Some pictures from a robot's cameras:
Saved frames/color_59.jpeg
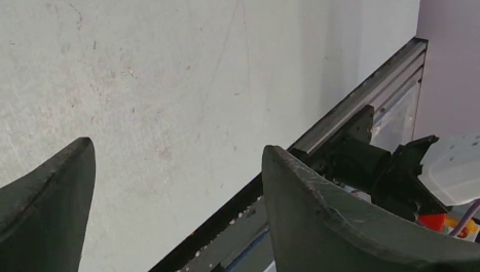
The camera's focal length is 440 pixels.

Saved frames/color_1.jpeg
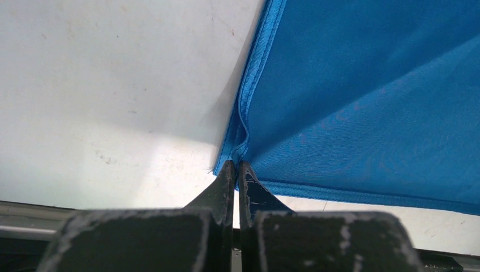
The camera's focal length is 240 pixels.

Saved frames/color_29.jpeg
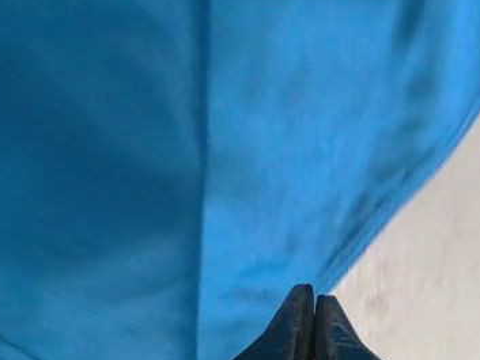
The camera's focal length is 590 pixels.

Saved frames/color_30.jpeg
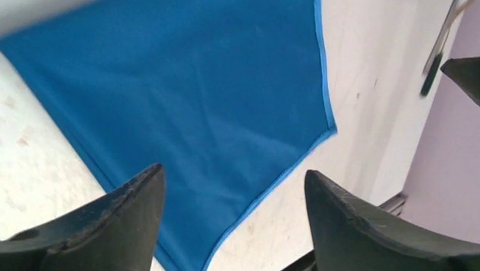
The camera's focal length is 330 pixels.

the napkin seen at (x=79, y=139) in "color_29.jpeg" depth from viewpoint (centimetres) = 16.0
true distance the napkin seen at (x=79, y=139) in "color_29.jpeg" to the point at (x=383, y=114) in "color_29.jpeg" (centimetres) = 10.7
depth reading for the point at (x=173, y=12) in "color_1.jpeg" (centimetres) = 11.5
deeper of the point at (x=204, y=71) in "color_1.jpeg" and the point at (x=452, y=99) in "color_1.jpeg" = point at (x=452, y=99) in "color_1.jpeg"
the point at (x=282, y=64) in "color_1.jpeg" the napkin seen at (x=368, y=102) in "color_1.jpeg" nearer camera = point at (x=282, y=64) in "color_1.jpeg"
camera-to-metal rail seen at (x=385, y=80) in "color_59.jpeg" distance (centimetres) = 69.5
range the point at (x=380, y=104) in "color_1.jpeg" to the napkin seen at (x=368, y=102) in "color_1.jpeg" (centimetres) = 1.1
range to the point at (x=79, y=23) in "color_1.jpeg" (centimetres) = 11.0
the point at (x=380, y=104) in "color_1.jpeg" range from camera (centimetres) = 16.5
